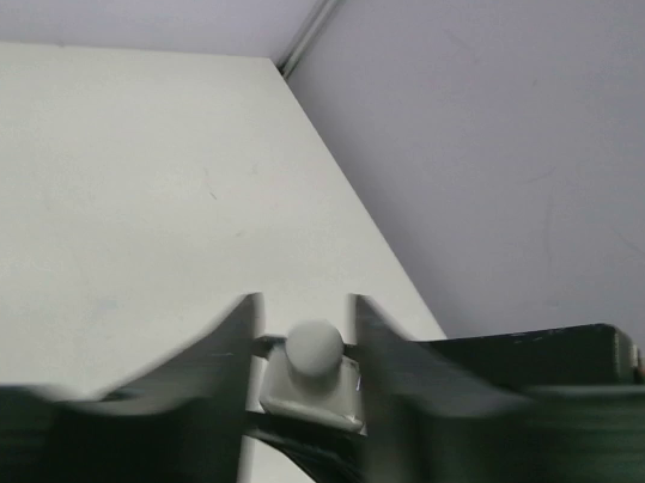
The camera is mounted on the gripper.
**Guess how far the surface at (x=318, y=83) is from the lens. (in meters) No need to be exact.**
It's roughly 0.94 meters from the lens.

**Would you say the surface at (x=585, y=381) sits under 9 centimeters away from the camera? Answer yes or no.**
no

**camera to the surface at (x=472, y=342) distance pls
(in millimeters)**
The surface at (x=472, y=342) sits about 166 millimeters away.

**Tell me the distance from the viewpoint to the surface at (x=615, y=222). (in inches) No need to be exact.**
The surface at (x=615, y=222) sits about 26 inches away.

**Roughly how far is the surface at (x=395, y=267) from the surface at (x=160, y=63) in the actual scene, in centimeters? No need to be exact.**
Somewhere around 52 centimeters.

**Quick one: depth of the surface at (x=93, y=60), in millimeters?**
Maybe 675 millimeters.

